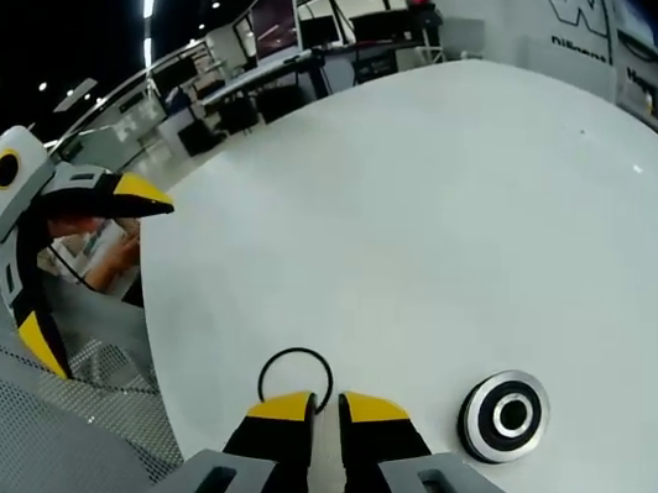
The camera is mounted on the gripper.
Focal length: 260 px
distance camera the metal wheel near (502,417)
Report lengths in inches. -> ~2.9 in.
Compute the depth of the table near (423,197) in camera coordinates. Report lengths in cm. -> ~20.4 cm.
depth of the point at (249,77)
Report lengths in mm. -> ~454 mm.
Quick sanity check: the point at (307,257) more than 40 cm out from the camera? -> No.
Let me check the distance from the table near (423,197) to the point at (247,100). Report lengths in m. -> ~3.491 m.
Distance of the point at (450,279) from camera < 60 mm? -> No.
